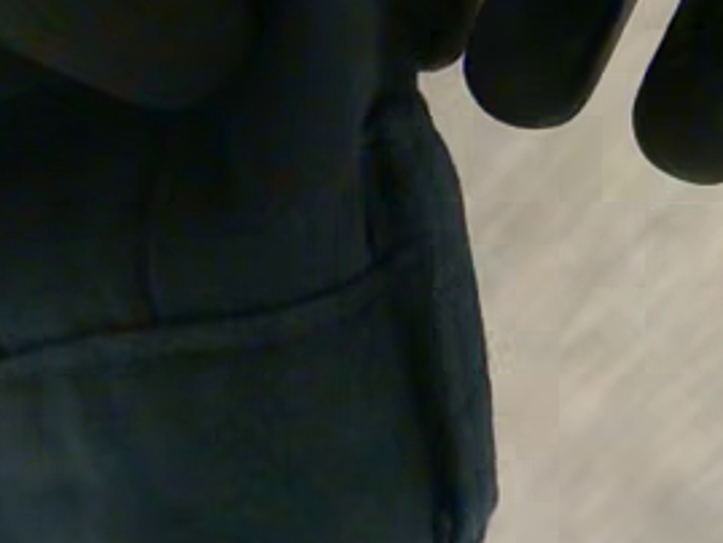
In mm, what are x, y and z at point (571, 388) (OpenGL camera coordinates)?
(137, -75, -704)

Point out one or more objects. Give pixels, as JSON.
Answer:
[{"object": "shorts", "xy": [68, 431]}]

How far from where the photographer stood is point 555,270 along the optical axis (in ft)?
2.30

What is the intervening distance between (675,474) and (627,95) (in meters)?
0.24

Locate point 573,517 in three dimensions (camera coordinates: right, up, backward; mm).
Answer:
(139, -159, -712)

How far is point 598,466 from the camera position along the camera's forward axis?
70.2 cm

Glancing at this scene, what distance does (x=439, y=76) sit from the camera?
2.354ft

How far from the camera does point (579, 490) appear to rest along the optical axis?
70.9 centimetres

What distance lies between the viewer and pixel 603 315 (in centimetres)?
69.1

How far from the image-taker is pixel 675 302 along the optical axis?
2.208ft

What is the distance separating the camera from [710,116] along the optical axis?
11.5 cm

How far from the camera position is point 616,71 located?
671 millimetres
